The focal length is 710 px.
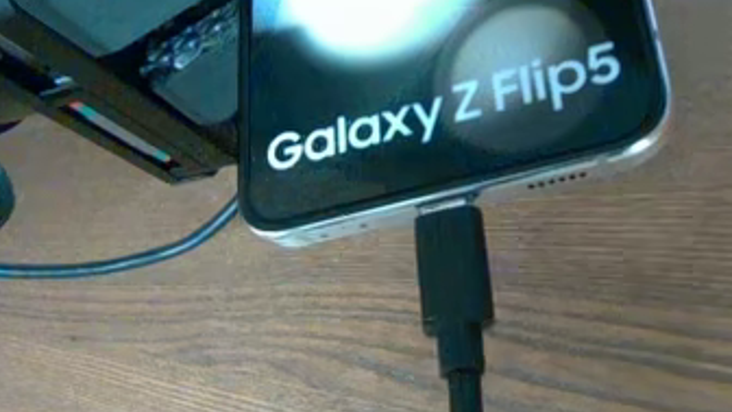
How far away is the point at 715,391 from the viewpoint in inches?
6.85

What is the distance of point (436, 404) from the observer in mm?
235

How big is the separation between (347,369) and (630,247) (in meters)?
0.119

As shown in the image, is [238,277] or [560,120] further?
[238,277]

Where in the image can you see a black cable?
(31, 271)

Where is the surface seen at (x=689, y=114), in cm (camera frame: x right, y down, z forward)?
(10.1, -2.9, 21.1)

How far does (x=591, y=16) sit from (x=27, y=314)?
45.6 centimetres

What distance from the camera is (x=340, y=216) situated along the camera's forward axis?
116 millimetres

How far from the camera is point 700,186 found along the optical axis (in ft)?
0.654

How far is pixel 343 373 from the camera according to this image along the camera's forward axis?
270mm

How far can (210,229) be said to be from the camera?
364mm

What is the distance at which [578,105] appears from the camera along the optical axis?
104mm

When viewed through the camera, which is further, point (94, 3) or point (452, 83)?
point (94, 3)

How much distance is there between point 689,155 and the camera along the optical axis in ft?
0.676

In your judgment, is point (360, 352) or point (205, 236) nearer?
point (360, 352)

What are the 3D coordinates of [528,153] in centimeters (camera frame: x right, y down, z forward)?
(2.5, -0.8, 10.5)

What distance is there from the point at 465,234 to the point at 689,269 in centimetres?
12.0

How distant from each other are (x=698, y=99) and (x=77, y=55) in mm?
171
